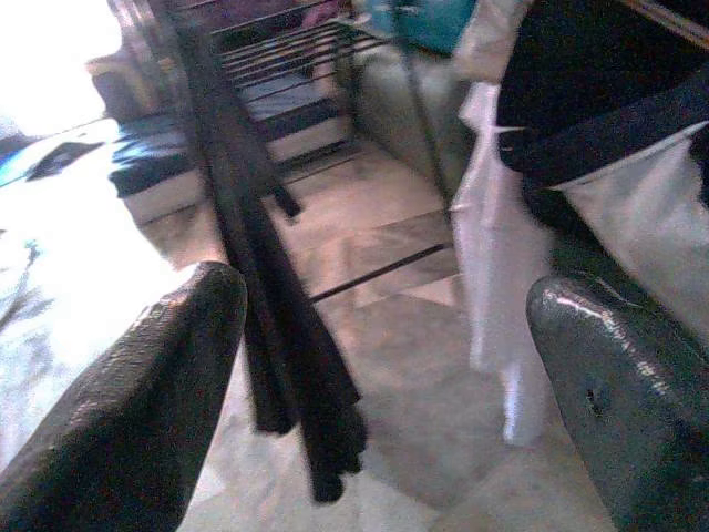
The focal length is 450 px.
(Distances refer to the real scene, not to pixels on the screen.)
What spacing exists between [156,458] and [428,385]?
2.990 feet

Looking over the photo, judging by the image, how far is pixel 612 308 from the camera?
75 millimetres

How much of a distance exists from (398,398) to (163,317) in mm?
899

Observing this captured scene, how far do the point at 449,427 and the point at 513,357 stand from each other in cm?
24.2

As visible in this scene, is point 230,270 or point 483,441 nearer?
point 230,270

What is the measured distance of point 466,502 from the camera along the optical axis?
786 mm

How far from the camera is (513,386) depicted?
2.494ft

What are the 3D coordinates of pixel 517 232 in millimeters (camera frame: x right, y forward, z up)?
(190, 548, 38)

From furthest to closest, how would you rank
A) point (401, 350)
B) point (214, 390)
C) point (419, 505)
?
point (401, 350) → point (419, 505) → point (214, 390)

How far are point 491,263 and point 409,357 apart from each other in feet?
1.502

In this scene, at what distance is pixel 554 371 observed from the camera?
0.293ft

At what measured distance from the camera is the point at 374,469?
2.748 feet

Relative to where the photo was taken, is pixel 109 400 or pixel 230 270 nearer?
pixel 109 400

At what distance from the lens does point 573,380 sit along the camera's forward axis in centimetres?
8.2

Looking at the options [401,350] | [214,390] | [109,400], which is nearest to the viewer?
[109,400]

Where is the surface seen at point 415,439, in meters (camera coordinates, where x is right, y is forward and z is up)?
(0.105, 0.864, -0.334)

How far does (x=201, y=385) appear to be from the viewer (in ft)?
0.251

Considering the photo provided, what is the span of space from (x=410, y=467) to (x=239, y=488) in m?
0.322

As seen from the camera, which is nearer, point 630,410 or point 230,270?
point 630,410

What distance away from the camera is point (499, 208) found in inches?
21.12

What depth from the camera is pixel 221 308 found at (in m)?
0.086

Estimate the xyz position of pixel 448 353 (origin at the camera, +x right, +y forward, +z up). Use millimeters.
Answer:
(188, 975, -191)

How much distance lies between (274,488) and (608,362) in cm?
88.7
